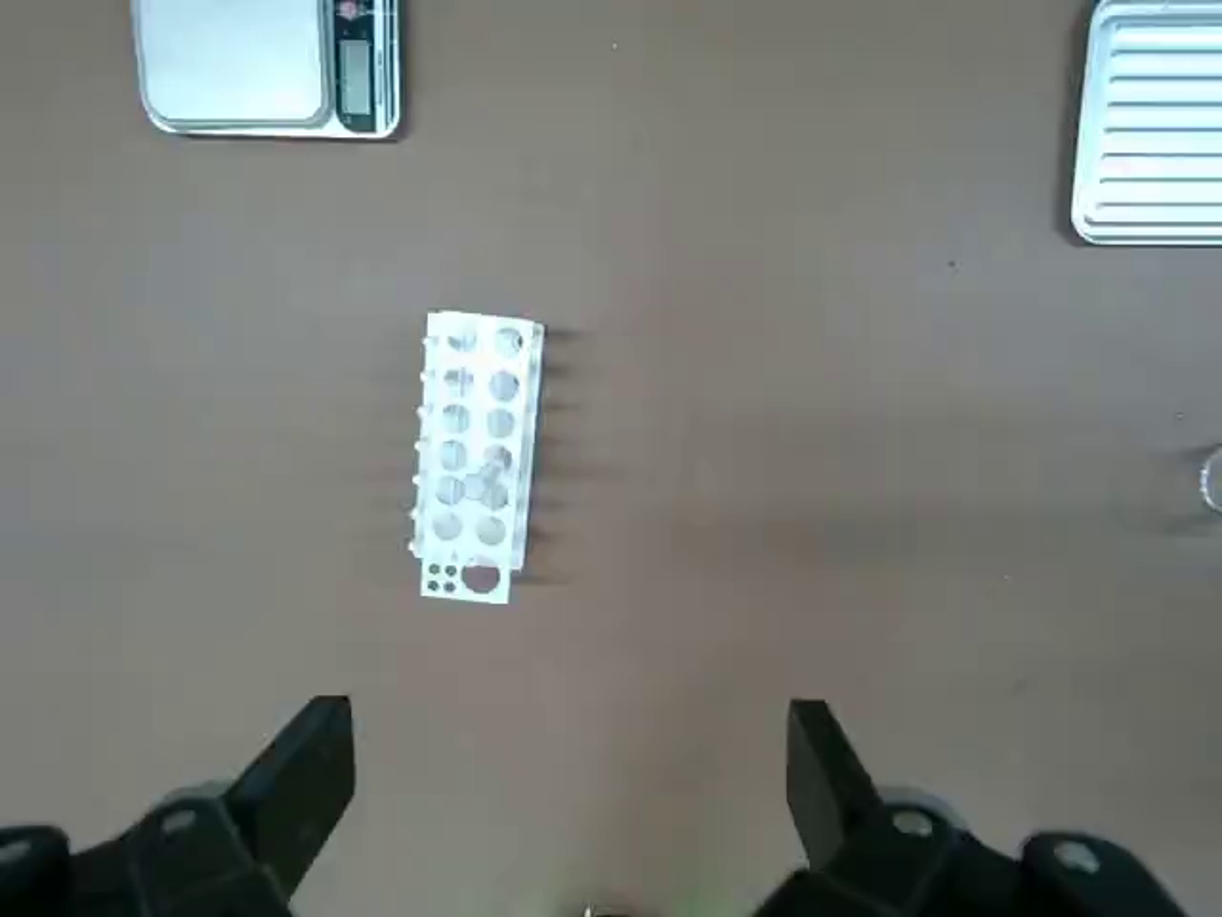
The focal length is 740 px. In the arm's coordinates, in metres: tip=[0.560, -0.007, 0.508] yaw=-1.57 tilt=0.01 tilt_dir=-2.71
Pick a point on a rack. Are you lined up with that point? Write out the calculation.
Rack: pixel (480, 461)
Spot straight below the gripper: (612, 447)
Error right in the image ≈ -0.100 m
Error up in the image ≈ 0.001 m
Image right, in the arm's axes = (cos(yaw), sin(yaw)) = (cos(-1.57), sin(-1.57)) = (0.001, -1.000)
Image up, in the arm's axes = (-sin(yaw), cos(yaw)) = (1.000, 0.001)
Move = error right · image right + error up · image up = -0.100 · (0.001, -1.000) + 0.001 · (1.000, 0.001) = (0.001, 0.100) m
Goal = tip + move = (0.560, -0.007) + (0.001, 0.100) = (0.561, 0.093) m
Distance to move = √(0.001² + 0.100²) = 0.100 m
Lined up (within 0.02 m)? 0.100 ≥ 0.02, so no
